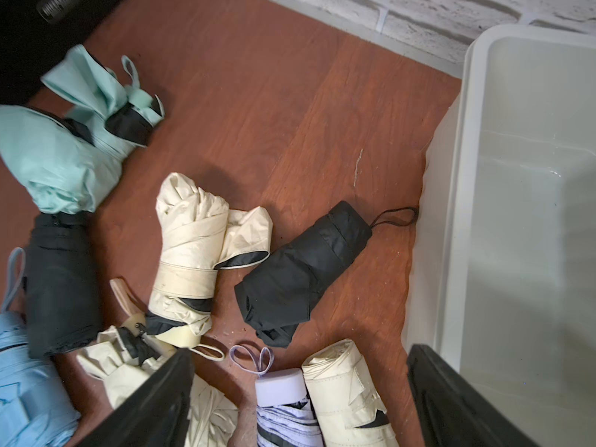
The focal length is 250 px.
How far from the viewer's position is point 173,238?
0.904 ft

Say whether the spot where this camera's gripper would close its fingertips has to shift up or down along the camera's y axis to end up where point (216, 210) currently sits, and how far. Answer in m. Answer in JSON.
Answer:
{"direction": "up", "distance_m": 0.064}

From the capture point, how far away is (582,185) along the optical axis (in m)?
0.282

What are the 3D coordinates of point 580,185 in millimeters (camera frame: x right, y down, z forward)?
(336, -42, 285)

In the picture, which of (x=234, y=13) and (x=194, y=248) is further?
(x=234, y=13)

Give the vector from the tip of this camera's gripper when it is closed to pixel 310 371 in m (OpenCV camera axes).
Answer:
(0.008, 0.089, 0.159)

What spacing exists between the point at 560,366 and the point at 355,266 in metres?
0.241

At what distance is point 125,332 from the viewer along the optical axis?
0.900ft

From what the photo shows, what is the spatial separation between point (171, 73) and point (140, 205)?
193 millimetres

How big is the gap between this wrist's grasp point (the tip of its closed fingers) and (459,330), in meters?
0.112

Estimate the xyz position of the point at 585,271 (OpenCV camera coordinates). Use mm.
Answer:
(316, 49, 264)

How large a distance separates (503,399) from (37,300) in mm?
513

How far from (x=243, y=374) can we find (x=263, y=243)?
0.468ft

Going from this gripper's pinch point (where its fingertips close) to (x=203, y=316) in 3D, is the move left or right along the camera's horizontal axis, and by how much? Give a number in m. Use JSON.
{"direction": "left", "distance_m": 0.106}

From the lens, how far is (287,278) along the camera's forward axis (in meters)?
0.250

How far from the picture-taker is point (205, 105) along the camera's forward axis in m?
0.367

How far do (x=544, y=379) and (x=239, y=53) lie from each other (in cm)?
54.8

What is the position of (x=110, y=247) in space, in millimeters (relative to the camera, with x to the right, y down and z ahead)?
(-243, 29, 335)

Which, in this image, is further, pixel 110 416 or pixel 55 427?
pixel 55 427

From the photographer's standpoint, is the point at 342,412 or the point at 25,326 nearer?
the point at 342,412

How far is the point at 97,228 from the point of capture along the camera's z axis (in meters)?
0.341

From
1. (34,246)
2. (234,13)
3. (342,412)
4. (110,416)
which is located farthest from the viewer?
(234,13)

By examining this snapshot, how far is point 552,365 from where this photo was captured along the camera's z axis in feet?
0.872

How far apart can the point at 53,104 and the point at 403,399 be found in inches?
23.70

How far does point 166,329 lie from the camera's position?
26.6cm

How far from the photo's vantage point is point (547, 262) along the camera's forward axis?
0.289m

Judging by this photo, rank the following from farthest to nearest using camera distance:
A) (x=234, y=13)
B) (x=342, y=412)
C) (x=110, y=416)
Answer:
1. (x=234, y=13)
2. (x=342, y=412)
3. (x=110, y=416)
